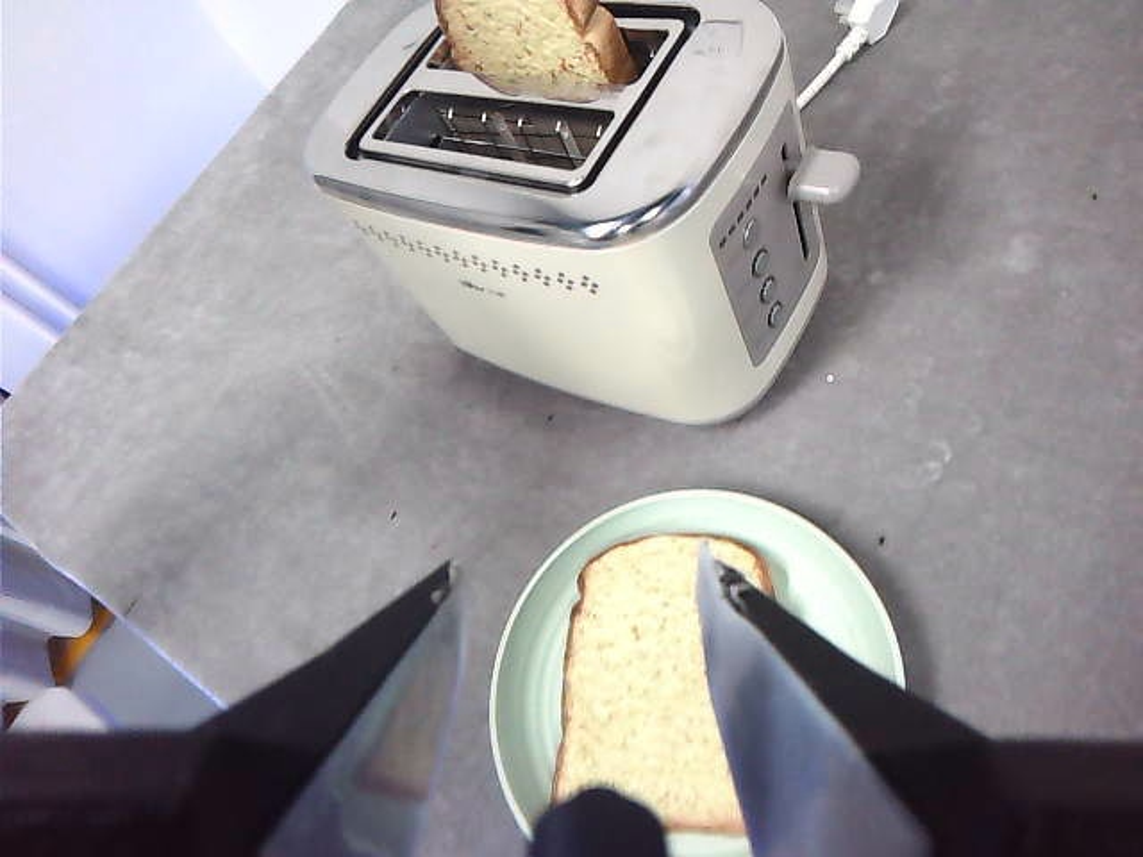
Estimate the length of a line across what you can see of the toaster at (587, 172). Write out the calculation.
Physical span ≈ 28.0 cm
Opposite edges: (338, 94), (823, 247)
Span in pixels = √((823 - 338)² + (247 - 94)²) = 509 px
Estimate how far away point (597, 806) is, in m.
0.08
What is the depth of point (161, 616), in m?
0.56
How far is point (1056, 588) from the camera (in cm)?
36.9
